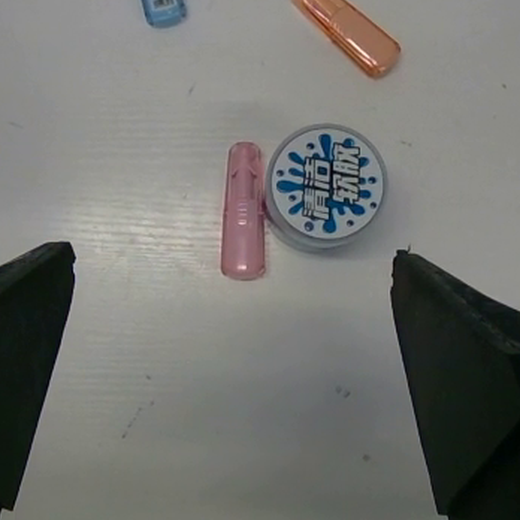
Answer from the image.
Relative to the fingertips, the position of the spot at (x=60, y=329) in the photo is lower.
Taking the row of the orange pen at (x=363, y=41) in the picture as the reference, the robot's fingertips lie below it.
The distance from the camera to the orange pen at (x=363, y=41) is 0.375 meters.
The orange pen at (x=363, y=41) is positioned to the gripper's right.
